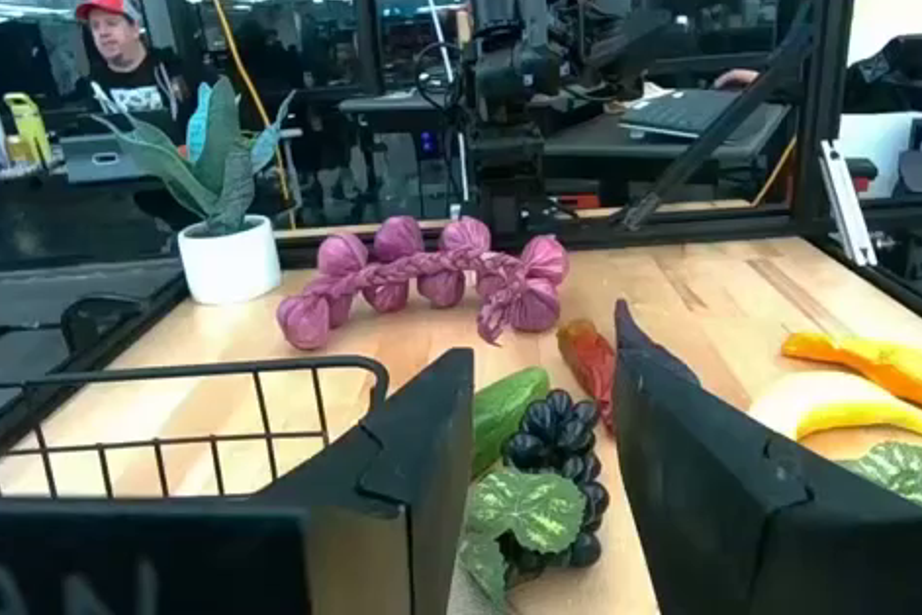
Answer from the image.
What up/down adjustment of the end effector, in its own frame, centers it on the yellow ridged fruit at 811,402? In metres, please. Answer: Down by 0.175 metres
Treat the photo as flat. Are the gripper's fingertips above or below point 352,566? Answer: Above
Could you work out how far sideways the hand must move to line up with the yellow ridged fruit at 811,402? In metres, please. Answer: Right by 0.207 metres
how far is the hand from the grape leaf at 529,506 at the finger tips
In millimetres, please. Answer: 204 millimetres
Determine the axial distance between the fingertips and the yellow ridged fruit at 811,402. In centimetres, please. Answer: 27.5 centimetres
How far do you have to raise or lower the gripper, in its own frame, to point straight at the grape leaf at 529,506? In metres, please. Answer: Down by 0.148 metres
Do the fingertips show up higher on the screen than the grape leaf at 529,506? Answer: Yes
